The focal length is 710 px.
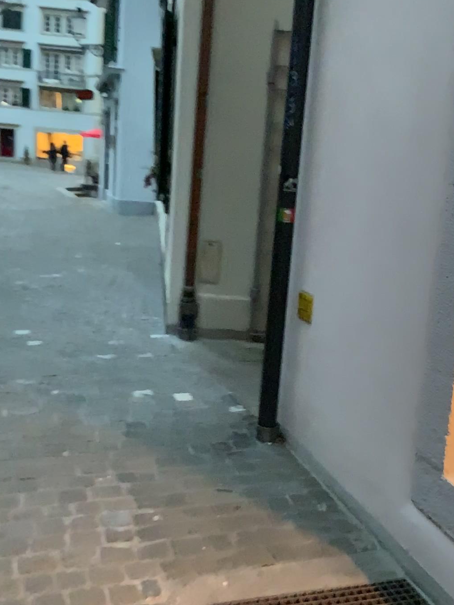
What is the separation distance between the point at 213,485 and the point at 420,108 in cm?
163

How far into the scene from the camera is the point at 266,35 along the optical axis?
468 cm

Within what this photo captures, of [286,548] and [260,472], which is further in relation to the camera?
[260,472]

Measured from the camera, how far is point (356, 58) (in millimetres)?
2698

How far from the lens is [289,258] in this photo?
316cm

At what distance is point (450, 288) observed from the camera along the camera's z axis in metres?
2.10

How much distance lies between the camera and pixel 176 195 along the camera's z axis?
190 inches

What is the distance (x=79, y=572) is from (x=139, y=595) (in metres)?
0.22

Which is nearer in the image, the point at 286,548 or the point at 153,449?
the point at 286,548

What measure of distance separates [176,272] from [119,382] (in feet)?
3.94

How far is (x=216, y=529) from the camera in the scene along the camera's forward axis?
99.0 inches

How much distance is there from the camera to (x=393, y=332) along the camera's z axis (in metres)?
2.42

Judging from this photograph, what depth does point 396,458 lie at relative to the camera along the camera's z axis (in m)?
2.38

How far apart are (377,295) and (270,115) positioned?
8.50ft

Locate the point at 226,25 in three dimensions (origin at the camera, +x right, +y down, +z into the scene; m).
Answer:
(0.00, -1.86, 4.67)

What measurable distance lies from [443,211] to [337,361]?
90cm

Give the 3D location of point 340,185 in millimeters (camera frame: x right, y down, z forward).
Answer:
(460, -476, 2838)

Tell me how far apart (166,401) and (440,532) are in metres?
1.86

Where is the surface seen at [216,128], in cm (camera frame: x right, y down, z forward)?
(-7, -119, 478)

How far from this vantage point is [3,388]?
12.5ft
